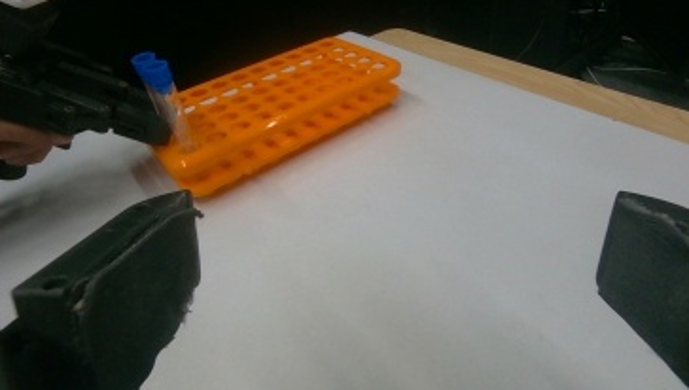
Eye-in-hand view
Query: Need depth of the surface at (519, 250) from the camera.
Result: 27.4 cm
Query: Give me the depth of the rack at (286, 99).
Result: 37.4 cm
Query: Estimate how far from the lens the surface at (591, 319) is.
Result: 23.2 cm
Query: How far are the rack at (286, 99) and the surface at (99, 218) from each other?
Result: 18.9 cm
